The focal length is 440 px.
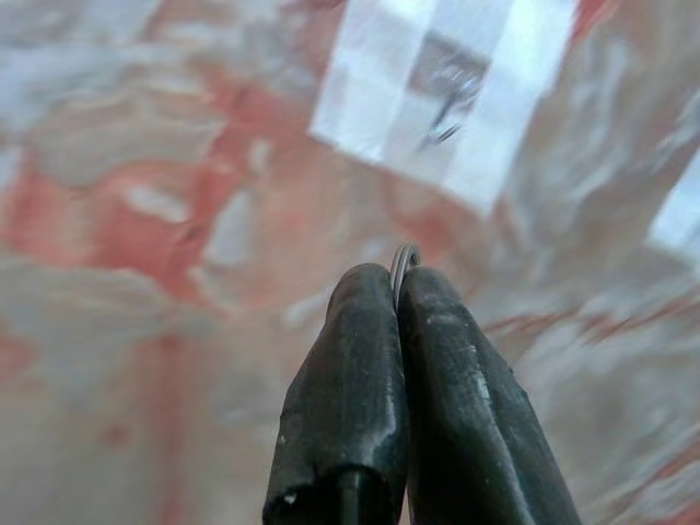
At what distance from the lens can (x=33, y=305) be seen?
174mm

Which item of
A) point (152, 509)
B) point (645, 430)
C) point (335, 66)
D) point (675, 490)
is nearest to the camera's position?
point (335, 66)

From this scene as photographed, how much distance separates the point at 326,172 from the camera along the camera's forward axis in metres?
0.190

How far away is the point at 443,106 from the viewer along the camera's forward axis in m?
0.195

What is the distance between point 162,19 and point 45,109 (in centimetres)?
5.2

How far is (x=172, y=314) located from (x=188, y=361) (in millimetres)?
26

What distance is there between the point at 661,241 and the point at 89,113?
0.314 metres

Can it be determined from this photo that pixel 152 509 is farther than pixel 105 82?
Yes

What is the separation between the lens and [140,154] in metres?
0.166

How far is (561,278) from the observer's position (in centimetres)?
26.2

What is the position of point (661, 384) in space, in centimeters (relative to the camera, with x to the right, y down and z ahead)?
(23.8, 9.7, 33.4)

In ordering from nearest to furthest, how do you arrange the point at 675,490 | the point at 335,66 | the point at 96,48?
the point at 96,48 < the point at 335,66 < the point at 675,490

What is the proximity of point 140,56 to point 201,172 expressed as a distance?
0.148 feet

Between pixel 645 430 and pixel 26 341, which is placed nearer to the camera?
pixel 26 341

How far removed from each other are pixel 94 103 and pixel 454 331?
0.506 ft

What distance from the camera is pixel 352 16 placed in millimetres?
170

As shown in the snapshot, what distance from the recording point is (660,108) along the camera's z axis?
23.5 cm

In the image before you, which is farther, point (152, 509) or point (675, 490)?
point (675, 490)

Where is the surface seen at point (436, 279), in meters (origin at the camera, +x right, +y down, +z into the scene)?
(0.017, 0.004, 0.084)

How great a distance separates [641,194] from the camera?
0.839 ft

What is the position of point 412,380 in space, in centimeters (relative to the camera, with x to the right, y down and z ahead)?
(0.9, 1.8, 6.5)

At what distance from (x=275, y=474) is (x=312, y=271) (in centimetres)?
15.1

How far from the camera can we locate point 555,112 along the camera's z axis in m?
0.215
